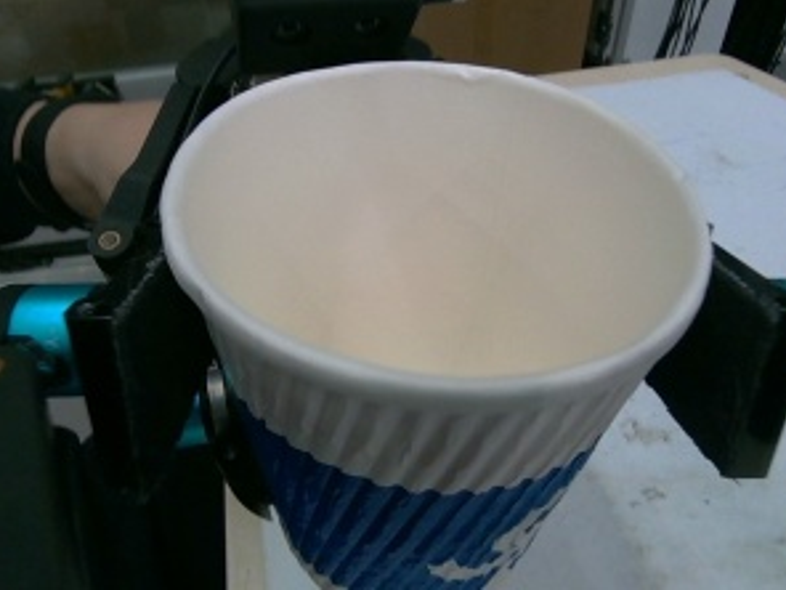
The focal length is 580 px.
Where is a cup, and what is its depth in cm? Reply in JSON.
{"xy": [436, 235], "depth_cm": 10.5}
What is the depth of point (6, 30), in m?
1.961
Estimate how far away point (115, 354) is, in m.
0.069
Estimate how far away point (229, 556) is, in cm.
23.2
